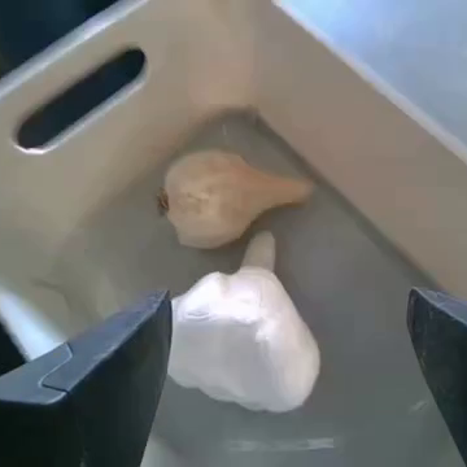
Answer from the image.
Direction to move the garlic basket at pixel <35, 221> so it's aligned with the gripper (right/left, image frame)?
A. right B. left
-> A
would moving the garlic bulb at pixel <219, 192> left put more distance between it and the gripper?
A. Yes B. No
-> A
